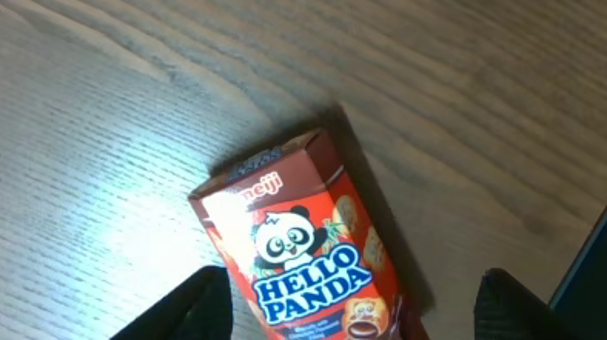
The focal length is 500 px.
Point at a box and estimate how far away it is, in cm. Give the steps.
Pixel: (308, 262)
Opposite edges: (251, 308), (382, 243)
Span in pixels = sqrt((382 - 251)^2 + (308 - 243)^2) = 146 px
Actual span: about 7.5 cm
Depth = focal length * actual span / span in pixels = 500 * 7.5 / 146 = 25.7 cm
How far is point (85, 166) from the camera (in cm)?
27.4
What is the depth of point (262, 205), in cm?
24.1
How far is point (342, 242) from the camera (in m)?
0.25
